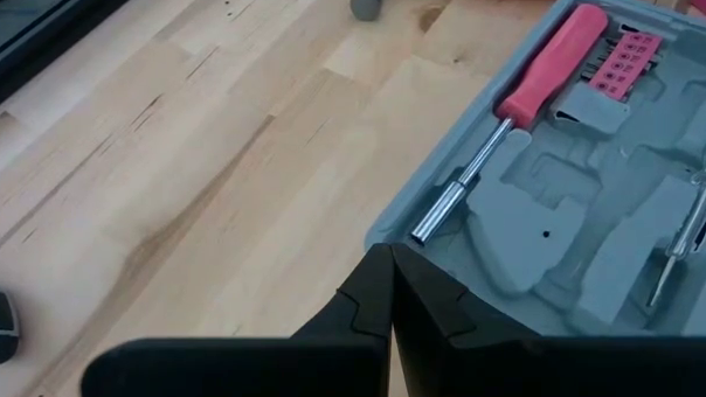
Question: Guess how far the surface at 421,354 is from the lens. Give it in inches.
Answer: around 2.9 inches

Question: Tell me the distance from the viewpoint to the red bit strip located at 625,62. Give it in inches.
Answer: around 7.6 inches

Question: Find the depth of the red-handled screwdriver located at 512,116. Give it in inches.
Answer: around 7.5 inches

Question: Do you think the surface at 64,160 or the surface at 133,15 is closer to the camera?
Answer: the surface at 64,160

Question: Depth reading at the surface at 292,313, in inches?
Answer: around 7.0 inches

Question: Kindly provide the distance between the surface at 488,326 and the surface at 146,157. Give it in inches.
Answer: around 9.0 inches

